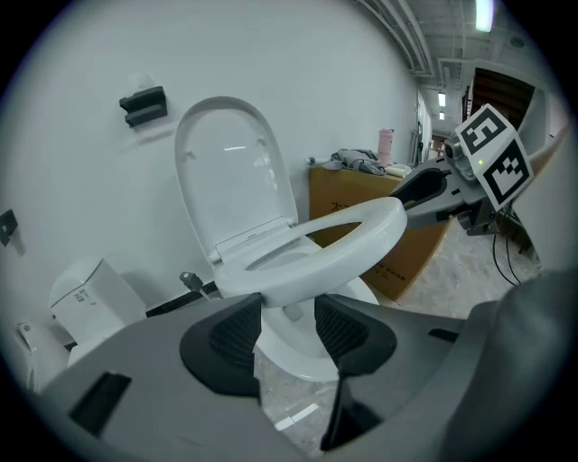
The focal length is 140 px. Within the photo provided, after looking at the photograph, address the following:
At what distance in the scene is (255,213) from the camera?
518mm

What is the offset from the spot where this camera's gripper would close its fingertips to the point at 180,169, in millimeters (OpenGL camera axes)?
(-318, 225, -207)

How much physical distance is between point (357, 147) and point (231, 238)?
126.2cm

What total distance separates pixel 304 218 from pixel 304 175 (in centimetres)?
32.4

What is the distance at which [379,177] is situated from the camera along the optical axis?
1.680ft

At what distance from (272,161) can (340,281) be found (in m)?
0.509

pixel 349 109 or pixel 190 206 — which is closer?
pixel 190 206

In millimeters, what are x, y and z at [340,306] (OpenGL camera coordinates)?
(30, -44, -68)

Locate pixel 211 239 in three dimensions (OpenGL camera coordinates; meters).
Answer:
(-0.265, -0.040, -0.443)

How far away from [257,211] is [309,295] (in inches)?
18.37

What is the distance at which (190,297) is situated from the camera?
72.9 cm

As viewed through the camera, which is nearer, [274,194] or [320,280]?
[320,280]

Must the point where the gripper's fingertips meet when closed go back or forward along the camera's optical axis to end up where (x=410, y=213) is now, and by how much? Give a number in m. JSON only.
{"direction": "forward", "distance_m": 0.037}

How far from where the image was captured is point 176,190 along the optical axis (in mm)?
493

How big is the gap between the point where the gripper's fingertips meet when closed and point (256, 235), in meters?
0.422

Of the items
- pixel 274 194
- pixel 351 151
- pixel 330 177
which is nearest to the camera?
pixel 274 194

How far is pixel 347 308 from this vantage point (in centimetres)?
6.4

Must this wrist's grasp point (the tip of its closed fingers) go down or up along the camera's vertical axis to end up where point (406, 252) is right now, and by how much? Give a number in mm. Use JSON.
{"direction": "down", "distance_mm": 57}

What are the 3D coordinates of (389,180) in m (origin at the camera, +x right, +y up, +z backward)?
(0.435, 0.205, -0.479)

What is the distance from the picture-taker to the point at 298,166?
80.5 centimetres

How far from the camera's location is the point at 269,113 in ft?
1.860

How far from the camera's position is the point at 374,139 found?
114.7cm

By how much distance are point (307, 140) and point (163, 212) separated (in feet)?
2.872

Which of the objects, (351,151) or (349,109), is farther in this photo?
(349,109)

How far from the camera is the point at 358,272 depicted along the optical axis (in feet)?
0.291

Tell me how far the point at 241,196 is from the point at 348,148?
100.4 centimetres

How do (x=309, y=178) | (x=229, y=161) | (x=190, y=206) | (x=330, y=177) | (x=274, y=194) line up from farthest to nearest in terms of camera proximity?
(x=309, y=178), (x=330, y=177), (x=274, y=194), (x=229, y=161), (x=190, y=206)
